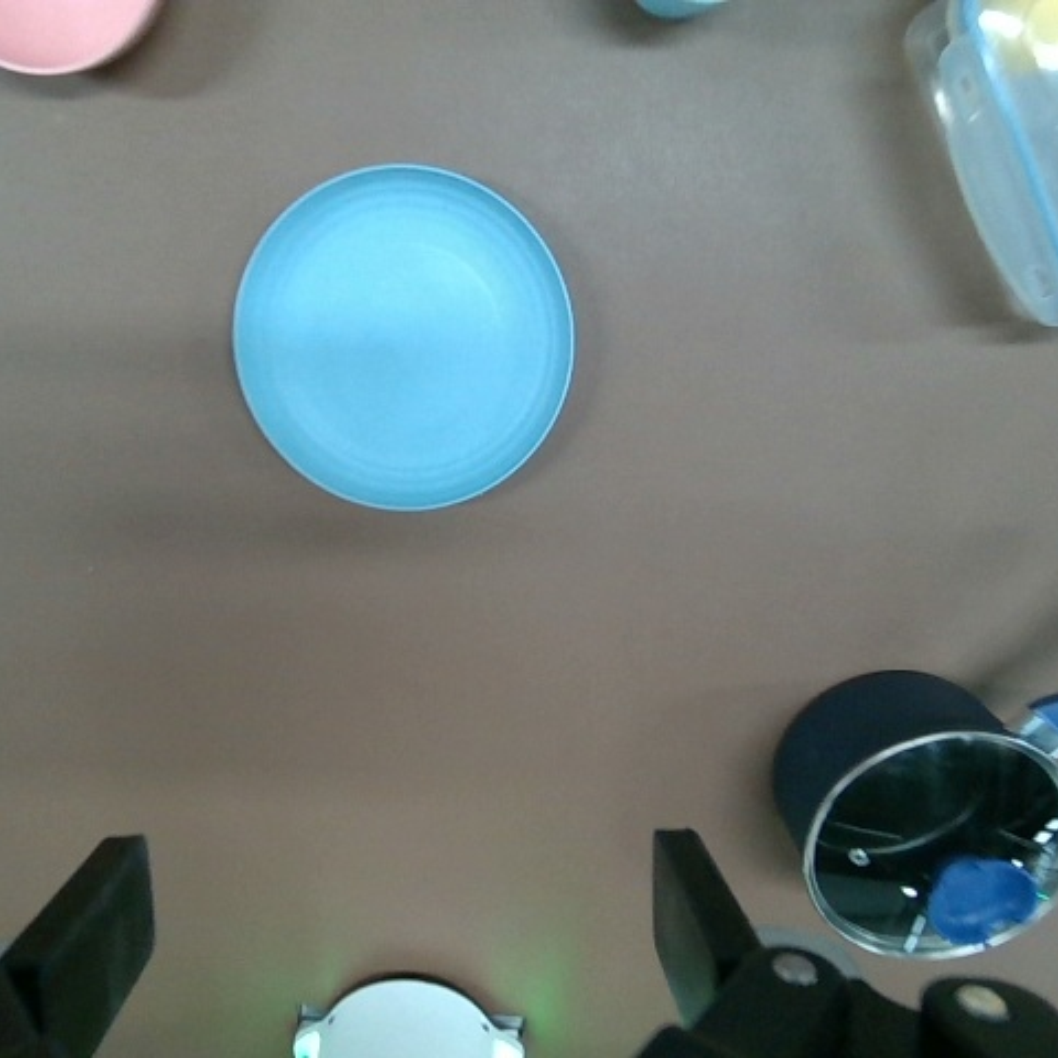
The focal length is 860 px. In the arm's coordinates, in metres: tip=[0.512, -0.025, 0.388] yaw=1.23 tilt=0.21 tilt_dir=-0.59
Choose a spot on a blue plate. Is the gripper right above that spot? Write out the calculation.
Blue plate: at (404, 318)
Where the gripper would land: (470, 431)
Offset right in the picture ≈ -0.039 m
Offset up in the picture ≈ 0.068 m
Picture right, in the arm's axes = (cos(yaw), sin(yaw)) = (cos(1.23), sin(1.23)) = (0.334, 0.942)
Picture up, in the arm's axes = (-sin(yaw), cos(yaw)) = (-0.942, 0.334)
Move = offset right · picture right + offset up · picture up = -0.039 · (0.334, 0.942) + 0.068 · (-0.942, 0.334) = (-0.077, -0.014) m
Goal = tip + move = (0.512, -0.025) + (-0.077, -0.014) = (0.435, -0.039) m
Distance to move = √((-0.077)² + (-0.014)²) = 0.078 m
Lined up (within 0.02 m)? 0.078 ≥ 0.02, so no
